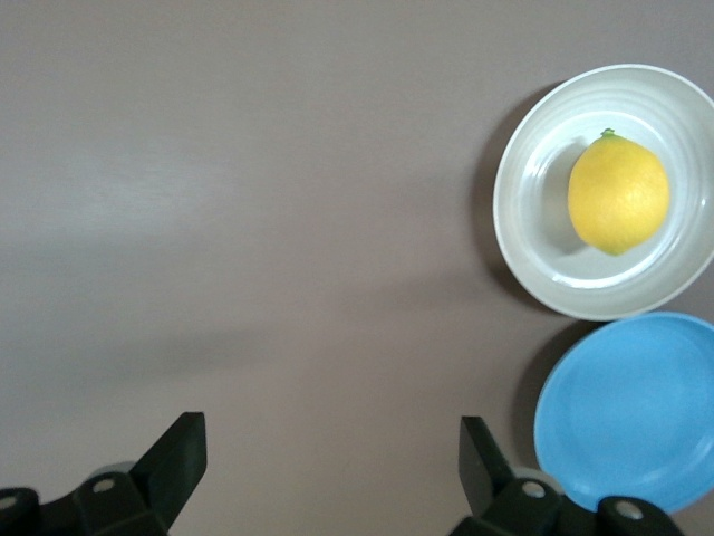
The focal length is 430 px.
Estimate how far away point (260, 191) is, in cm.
34.4
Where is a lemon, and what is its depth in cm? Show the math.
Location: (618, 187)
Opposite edges: (591, 245), (643, 146)
Size in pixels = √((643 - 591)² + (245 - 146)²) = 112 px
Physical size ≈ 7.5 cm
Distance = focal length × physical size / size in pixels = 430 × 7.5 / 112 = 28.8 cm
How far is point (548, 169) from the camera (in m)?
0.347
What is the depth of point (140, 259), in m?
0.348
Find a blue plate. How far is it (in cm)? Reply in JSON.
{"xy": [626, 410], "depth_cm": 39.3}
